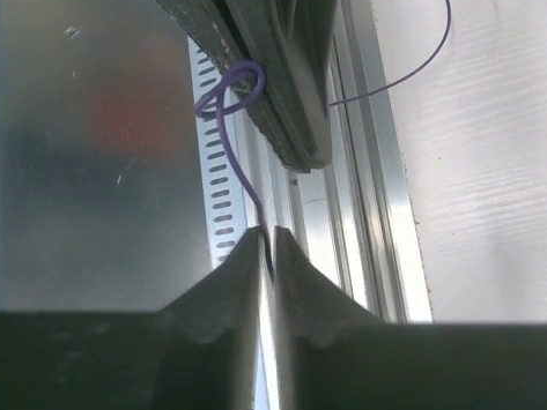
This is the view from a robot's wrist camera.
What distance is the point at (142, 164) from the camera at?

About 16.4 inches

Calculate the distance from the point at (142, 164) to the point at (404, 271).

About 9.9 inches

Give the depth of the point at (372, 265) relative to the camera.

About 12.4 inches

